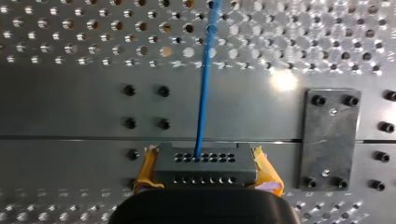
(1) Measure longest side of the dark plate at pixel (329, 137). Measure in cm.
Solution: 9.8
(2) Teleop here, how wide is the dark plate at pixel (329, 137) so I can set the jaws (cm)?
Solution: 5.0
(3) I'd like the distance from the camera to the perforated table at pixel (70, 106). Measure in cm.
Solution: 25.1
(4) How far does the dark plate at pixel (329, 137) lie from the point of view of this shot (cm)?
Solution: 26.4
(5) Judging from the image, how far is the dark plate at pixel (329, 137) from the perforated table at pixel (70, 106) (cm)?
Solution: 23.9
